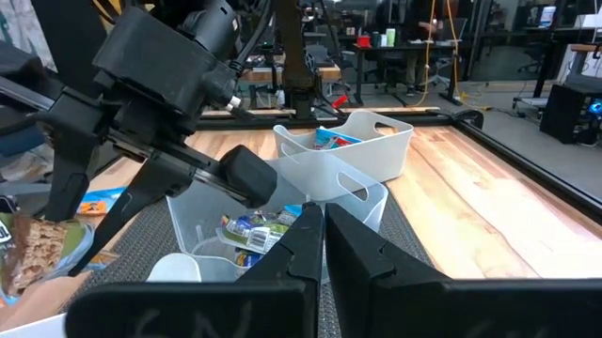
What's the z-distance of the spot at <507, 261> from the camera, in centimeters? 32.3 centimeters
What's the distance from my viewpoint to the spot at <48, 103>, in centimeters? 17.2 centimeters
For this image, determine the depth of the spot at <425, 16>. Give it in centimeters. 304.1 centimeters
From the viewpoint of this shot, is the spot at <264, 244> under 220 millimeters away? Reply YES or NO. NO
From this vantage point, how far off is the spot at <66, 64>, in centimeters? 305.7 centimeters
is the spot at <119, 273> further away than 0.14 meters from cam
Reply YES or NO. YES
